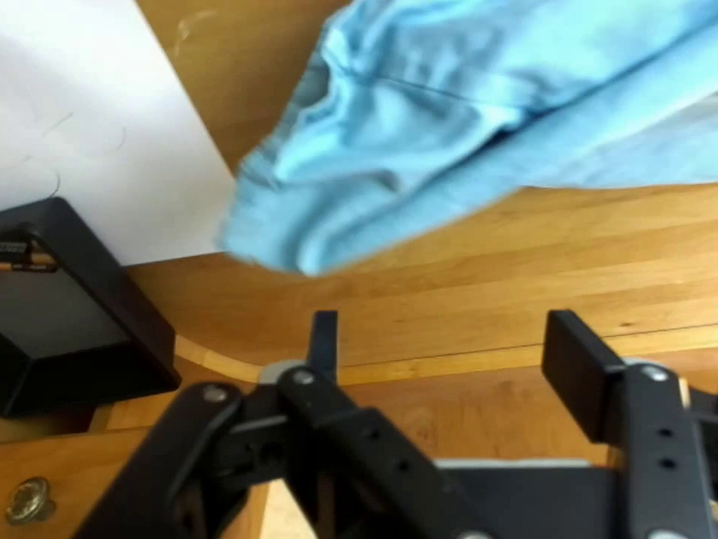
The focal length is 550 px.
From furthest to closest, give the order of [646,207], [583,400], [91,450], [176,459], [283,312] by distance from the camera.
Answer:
[283,312] > [646,207] > [91,450] > [583,400] > [176,459]

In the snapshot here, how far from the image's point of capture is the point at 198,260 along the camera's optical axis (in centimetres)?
39.5

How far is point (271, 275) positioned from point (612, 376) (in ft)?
1.011

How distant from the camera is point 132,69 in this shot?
0.902 feet

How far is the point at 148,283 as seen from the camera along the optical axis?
0.415 meters

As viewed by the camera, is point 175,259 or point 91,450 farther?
point 175,259

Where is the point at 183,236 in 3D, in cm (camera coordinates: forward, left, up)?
(37.3, 12.0, 2.2)

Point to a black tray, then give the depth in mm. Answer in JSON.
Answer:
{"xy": [118, 287], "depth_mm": 383}

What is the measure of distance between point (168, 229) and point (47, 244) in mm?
75

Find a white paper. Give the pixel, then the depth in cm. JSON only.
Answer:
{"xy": [111, 112], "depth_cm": 29.5}

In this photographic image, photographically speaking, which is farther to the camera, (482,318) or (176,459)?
(482,318)

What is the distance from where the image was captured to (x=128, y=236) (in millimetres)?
373

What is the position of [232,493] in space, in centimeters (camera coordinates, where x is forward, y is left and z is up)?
(11.4, 2.6, -4.7)

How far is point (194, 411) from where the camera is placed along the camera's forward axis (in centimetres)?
10.7

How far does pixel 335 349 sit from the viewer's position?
139 millimetres

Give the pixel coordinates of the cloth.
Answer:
(402, 142)

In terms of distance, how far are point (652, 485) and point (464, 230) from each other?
0.296m

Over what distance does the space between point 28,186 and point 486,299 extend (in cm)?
32.6

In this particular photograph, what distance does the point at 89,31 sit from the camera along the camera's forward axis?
259mm

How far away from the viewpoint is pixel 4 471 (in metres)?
0.271
